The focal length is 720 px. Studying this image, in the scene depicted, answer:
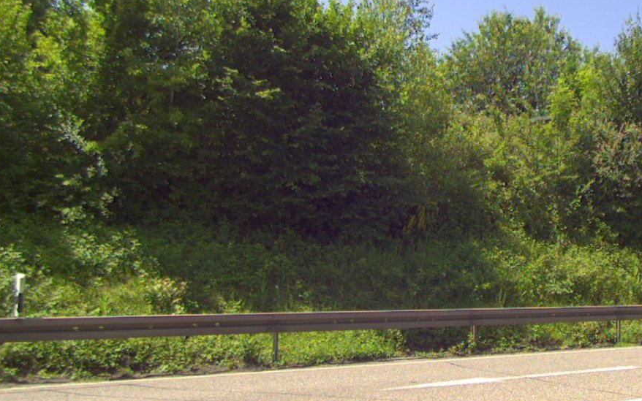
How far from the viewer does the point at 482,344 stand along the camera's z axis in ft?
46.4

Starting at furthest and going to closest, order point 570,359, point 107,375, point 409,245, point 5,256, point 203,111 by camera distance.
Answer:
point 409,245 > point 203,111 > point 5,256 > point 570,359 > point 107,375

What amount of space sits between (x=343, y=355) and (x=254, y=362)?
157 cm

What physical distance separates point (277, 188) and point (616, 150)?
10.7m

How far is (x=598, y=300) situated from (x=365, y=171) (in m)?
6.53

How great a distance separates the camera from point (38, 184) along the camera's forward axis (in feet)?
46.5

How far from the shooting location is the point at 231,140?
15.9 m

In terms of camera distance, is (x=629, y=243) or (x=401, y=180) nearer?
(x=401, y=180)

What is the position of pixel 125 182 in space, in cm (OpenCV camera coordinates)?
(-378, -33, 1462)

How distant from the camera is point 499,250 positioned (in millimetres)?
17182

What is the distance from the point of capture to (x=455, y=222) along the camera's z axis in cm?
1820

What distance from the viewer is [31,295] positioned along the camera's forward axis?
38.9ft

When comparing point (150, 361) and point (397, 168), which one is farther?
point (397, 168)

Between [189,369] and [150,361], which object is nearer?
[189,369]

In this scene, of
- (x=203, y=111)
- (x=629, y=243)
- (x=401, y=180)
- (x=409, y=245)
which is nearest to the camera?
(x=203, y=111)

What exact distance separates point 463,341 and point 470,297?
4.18 feet

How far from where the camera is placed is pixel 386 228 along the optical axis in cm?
1717

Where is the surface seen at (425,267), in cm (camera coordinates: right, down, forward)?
(228, 140, 1541)

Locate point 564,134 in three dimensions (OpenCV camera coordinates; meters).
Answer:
(7.35, -1.92, 21.20)

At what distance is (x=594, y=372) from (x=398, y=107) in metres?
7.78

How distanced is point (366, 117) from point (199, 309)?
562 cm

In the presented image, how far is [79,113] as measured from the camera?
48.3 ft

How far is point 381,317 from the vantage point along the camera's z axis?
12.4 m
